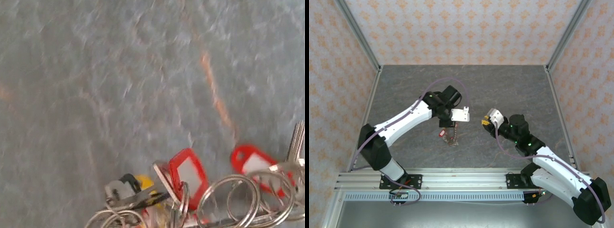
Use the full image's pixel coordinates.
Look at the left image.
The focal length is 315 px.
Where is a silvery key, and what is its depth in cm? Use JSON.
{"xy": [298, 140], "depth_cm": 21.6}
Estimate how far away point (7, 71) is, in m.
0.253
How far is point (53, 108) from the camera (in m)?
0.251
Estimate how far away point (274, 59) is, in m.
0.211
